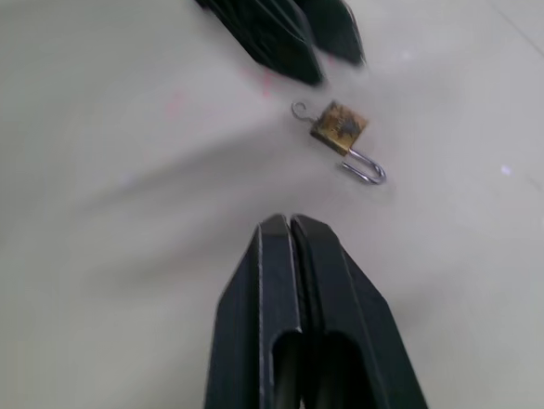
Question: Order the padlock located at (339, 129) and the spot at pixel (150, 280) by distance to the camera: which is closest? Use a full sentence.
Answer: In the comparison between the padlock located at (339, 129) and the spot at pixel (150, 280), the closer to the camera is the spot at pixel (150, 280).

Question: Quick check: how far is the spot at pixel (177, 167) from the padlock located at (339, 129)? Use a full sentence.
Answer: A string stretched from the spot at pixel (177, 167) to the padlock located at (339, 129) would measure 3.4 inches.

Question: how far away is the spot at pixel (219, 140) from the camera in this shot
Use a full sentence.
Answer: In camera coordinates, the spot at pixel (219, 140) has a depth of 7.4 inches.

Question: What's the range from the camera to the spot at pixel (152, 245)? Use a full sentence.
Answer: Seen from the camera, the spot at pixel (152, 245) lies at a depth of 6.2 inches.

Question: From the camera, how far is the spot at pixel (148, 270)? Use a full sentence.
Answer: The z-distance from the camera to the spot at pixel (148, 270) is 6.0 inches.

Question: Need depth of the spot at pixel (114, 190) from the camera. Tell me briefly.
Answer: The spot at pixel (114, 190) sits 6.6 inches from the camera.

